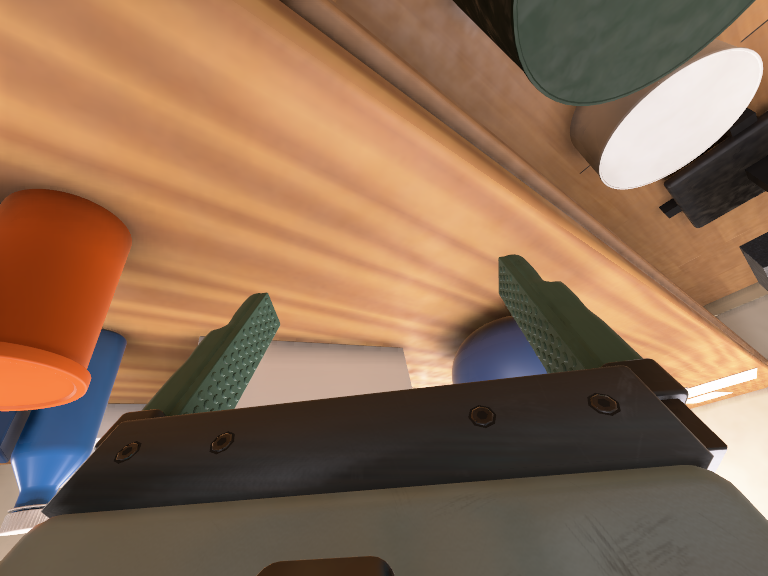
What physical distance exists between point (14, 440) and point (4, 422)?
43 millimetres

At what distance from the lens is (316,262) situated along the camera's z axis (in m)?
0.360

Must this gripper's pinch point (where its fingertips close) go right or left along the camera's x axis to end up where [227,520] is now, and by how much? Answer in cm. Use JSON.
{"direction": "left", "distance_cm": 2.3}

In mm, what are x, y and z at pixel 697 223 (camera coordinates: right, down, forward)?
(1723, -355, 1709)

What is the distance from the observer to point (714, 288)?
8.921ft

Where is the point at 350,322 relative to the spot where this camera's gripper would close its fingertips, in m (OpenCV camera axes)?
(-0.051, 0.052, 0.333)

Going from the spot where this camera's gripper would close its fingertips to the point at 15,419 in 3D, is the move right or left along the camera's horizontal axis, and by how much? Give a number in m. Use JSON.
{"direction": "left", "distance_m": 0.364}

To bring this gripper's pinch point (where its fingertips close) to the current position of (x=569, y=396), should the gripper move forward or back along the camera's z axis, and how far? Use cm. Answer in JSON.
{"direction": "back", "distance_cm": 9.6}

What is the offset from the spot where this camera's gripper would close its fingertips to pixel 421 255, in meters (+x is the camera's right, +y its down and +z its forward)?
(0.047, -0.042, 0.232)

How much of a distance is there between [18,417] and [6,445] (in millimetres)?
25

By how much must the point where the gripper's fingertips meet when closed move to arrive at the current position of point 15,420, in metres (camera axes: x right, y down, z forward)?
(-0.365, 0.129, 0.156)

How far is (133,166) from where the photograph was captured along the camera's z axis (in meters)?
0.237

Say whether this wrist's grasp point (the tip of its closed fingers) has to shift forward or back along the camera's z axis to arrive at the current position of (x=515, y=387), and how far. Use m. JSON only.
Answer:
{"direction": "back", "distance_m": 0.092}

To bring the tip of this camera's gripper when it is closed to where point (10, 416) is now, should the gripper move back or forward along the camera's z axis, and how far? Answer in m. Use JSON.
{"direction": "forward", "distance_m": 0.148}

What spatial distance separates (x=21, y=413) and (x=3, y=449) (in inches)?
1.37

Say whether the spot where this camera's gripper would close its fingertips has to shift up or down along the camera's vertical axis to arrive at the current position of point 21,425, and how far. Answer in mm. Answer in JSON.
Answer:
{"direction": "down", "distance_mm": 143}

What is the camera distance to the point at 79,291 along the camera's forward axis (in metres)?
0.218

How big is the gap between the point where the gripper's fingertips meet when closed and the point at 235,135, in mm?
178

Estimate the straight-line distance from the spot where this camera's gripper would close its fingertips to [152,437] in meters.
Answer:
0.104

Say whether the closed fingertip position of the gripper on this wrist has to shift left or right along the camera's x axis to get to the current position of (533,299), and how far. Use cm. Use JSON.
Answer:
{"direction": "right", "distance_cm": 5.3}
